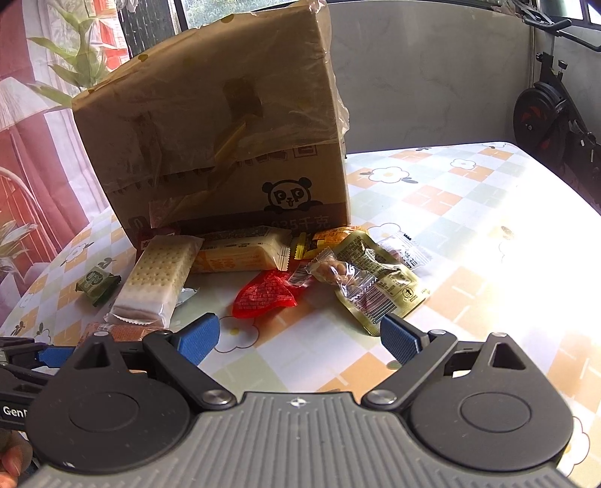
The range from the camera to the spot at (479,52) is 104.4 centimeters.
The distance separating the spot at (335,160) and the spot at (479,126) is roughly 165.6 centimeters.
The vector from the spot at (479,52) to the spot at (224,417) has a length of 184.1 centimeters.
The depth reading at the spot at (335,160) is 23.4 centimeters.
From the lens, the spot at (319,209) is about 26.6 centimeters away.
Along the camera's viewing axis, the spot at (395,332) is 10.6 centimeters out.
